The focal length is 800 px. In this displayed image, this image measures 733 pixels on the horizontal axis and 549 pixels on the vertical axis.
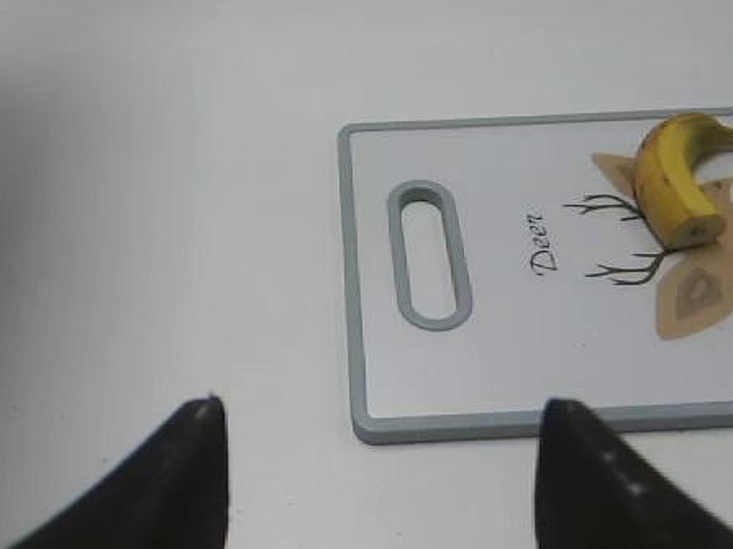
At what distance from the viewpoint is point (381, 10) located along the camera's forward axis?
624 millimetres

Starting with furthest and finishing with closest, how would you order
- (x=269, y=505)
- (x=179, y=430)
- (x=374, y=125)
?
(x=374, y=125) > (x=269, y=505) > (x=179, y=430)

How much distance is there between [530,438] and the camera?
0.388 m

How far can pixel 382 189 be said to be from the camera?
1.613ft

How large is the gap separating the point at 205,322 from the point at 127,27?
298 millimetres

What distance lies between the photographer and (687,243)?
0.451 m

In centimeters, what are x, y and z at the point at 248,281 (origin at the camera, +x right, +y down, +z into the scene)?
(-6.6, 0.4, 45.2)

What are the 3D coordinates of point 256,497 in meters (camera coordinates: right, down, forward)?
(-0.050, 0.101, 0.370)

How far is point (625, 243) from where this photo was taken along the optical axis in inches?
18.10

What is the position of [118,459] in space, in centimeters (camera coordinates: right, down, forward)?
(-11.7, 8.7, 38.4)

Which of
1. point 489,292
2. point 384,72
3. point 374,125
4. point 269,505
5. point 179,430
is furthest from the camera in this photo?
point 384,72

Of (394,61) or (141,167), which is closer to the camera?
(141,167)

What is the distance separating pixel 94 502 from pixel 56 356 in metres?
0.360

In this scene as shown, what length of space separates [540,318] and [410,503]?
12.3cm

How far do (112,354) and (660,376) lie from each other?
10.97 inches

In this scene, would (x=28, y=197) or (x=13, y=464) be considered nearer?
(x=13, y=464)

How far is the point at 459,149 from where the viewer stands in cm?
51.4

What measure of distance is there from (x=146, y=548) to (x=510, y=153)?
1.493 ft

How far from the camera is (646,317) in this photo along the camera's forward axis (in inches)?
16.78

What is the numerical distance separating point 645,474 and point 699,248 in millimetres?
394

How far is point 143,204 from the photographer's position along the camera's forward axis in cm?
49.2

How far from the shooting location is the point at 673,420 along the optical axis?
1.278ft
